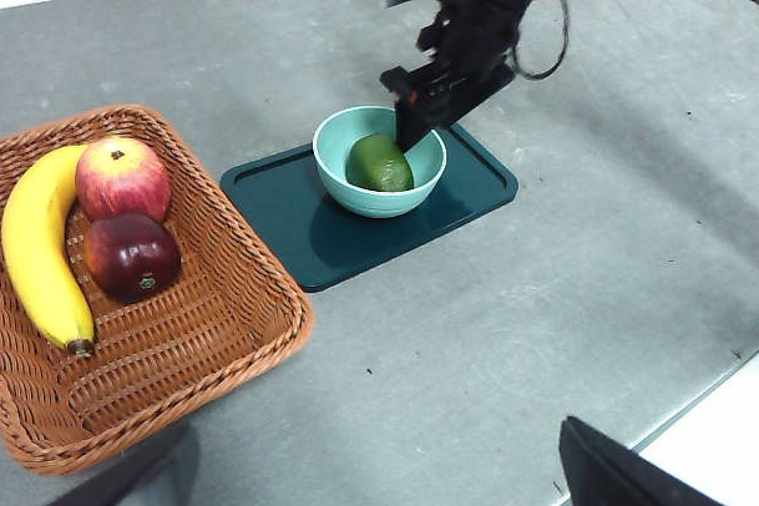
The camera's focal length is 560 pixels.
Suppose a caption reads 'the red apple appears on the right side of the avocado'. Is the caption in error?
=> Yes.
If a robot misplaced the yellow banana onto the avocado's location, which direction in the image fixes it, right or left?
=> Left.
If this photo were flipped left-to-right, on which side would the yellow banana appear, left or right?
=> Right.
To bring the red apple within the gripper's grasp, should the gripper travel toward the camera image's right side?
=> No.
